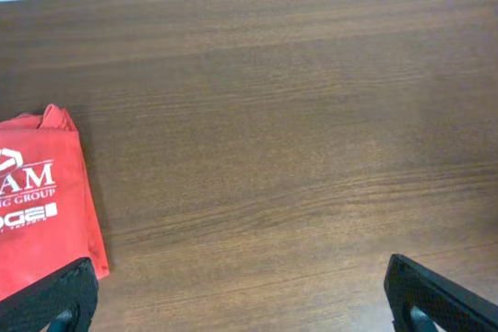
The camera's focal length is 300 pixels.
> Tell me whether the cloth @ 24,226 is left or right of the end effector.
left
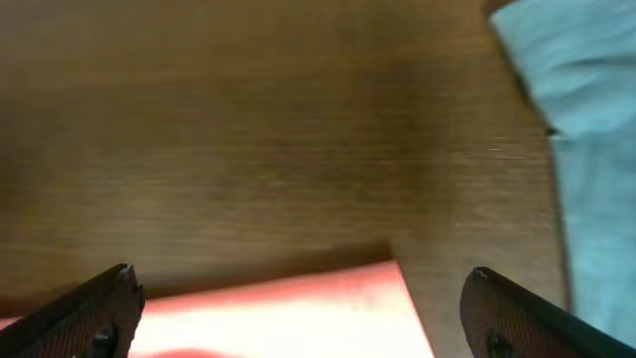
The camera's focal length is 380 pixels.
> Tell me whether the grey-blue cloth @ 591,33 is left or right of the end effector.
right
